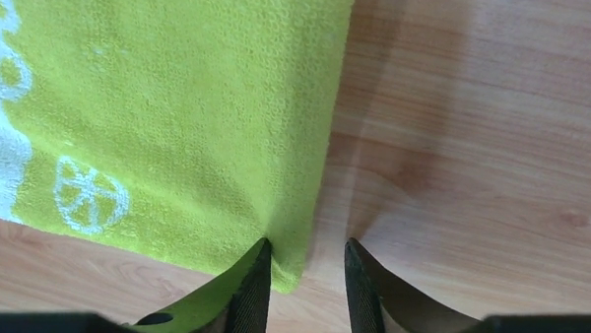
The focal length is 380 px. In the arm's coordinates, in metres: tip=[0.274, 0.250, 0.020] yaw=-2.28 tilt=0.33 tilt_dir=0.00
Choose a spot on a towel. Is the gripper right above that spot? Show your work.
Towel: pixel (169, 90)
Where the gripper would land: (308, 249)
Gap right in the picture ≈ -0.041 m
Gap up in the picture ≈ 0.063 m
Picture right, in the arm's axes = (cos(yaw), sin(yaw)) = (cos(-2.28), sin(-2.28)) = (-0.651, -0.759)
Picture up, in the arm's axes = (-sin(yaw), cos(yaw)) = (0.759, -0.651)
Move = gap right · picture right + gap up · picture up = -0.041 · (-0.651, -0.759) + 0.063 · (0.759, -0.651) = (0.075, -0.010) m
Goal = tip + move = (0.274, 0.250) + (0.075, -0.010) = (0.349, 0.240) m
Distance to move = √(0.075² + (-0.010)²) = 0.076 m
Lined up (within 0.02 m)? 0.076 ≥ 0.02, so no
